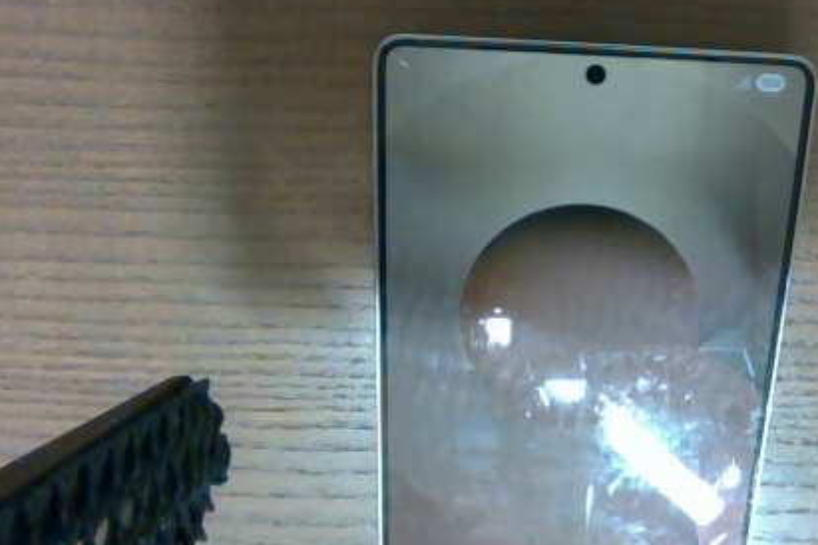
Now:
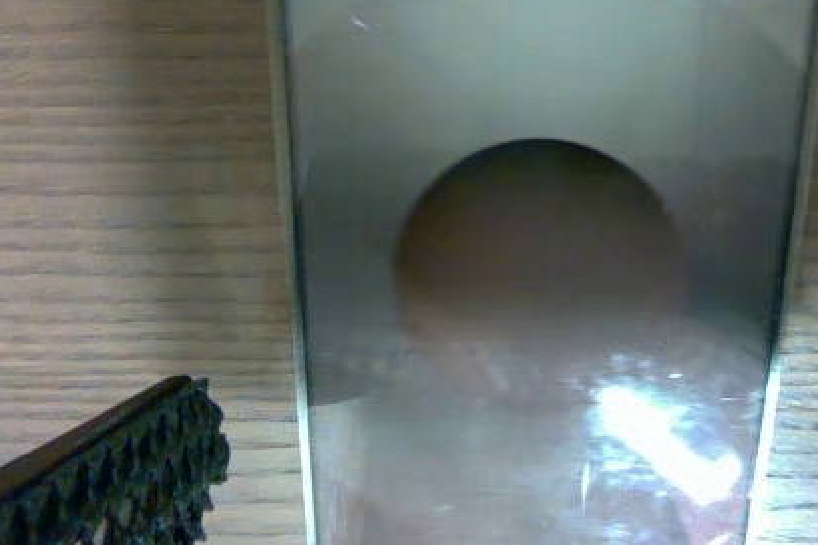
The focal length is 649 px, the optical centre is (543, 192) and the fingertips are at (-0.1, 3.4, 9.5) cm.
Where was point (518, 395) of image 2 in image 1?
[558, 412]
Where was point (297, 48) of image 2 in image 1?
[390, 131]
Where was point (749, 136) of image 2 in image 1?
[753, 204]
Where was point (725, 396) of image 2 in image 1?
[729, 415]
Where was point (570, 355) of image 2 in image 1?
[601, 378]
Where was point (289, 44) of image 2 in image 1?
[384, 128]
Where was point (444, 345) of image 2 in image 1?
[499, 369]
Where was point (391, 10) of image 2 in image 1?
[468, 103]
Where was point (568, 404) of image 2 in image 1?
[598, 420]
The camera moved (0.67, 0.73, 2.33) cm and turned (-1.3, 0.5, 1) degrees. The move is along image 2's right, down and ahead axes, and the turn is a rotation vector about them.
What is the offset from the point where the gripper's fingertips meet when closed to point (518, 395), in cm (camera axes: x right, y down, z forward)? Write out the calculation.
Match in image 1: (558, 412)
Lens distortion: small
Without the rotation = (558, 412) rotated by (1.3, -0.5, -1) degrees = (556, 395)
Shift in x = 556 − 518 = 38 px
Pixels from centre = 556 − 543 = 13 px
Depth = (focal length × move right − pixels from centre × move ahead) / shift = (649 × 0.67 − 13 × 2.33) / 38 = (434.83 − 30.29) / 38 = 404.54 / 38 = 10.6 cm
Right of the camera = (x − centre x) × depth / focal length = (518 − 543) × 10.6 / 649 = -0.4 cm
Down from the camera = (y − centre y) × depth / focal length = (395 − 192) × 10.6 / 649 = 3.3 cm
Offset = (right, down, depth) − fingertips = (-0.4, 3.3, 10.6) − (-0.1, 3.4, 9.5) = (-0.3, -0.1, 1.1) cm
If I closed now, would that point be between the fingertips? maybe
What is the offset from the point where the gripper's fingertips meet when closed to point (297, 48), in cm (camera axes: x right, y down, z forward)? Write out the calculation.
Match in image 1: (390, 131)
Lens distortion: small
Without the rotation = (390, 131) rotated by (1.3, -0.5, -1) degrees = (382, 119)
Shift in x = 382 − 297 = 85 px
Pixels from centre = 382 − 543 = -161 px
Depth = (focal length × move right − pixels from centre × move ahead) / shift = (649 × 0.67 − (-161) × 2.33) / 85 = (434.83 − (-375.13)) / 85 = 809.96 / 85 = 9.5 cm
Right of the camera = (x − centre x) × depth / focal length = (297 − 543) × 9.5 / 649 = -3.6 cm
Down from the camera = (y − centre y) × depth / focal length = (48 − 192) × 9.5 / 649 = -2.1 cm
Offset = (right, down, depth) − fingertips = (-3.6, -2.1, 9.5) − (-0.1, 3.4, 9.5) = (-3.5, -5.5, 0.0) cm
If I closed now, would that point be between the fingertips? no
